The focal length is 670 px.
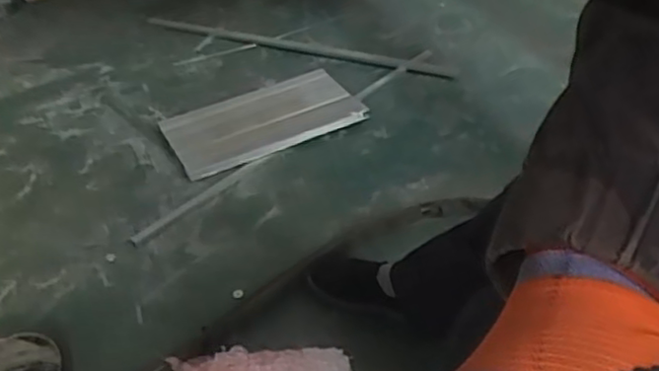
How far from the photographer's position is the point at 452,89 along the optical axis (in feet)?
5.800

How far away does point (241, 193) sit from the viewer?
1488 mm

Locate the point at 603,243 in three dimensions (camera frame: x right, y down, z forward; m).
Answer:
(0.079, 0.017, 0.194)

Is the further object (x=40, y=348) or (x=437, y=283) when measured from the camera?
(x=40, y=348)

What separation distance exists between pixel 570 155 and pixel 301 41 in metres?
1.894

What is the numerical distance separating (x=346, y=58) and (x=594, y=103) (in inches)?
68.70

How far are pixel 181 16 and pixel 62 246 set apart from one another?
1128 millimetres

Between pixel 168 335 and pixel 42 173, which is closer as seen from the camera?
pixel 168 335

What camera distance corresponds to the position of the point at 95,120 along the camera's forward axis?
5.726 ft

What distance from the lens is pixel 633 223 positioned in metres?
0.196

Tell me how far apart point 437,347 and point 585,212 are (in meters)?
0.927

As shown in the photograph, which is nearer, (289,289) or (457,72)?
(289,289)

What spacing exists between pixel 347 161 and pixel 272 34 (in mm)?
704

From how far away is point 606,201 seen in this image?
0.202 meters

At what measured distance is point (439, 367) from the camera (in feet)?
3.565

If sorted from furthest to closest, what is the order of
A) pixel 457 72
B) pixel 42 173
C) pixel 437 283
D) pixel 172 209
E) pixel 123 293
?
pixel 457 72, pixel 42 173, pixel 172 209, pixel 123 293, pixel 437 283

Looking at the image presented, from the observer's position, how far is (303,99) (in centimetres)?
171.2

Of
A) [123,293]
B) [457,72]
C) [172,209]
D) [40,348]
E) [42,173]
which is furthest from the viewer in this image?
[457,72]

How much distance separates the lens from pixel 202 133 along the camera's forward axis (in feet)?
5.310

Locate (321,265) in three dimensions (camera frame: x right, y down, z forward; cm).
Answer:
(-1.5, 14.5, 120.5)

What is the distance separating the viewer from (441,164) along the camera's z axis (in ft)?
5.049

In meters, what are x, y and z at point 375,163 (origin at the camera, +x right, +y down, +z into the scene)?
(0.106, -0.051, 1.552)

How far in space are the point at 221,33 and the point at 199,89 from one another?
390 mm
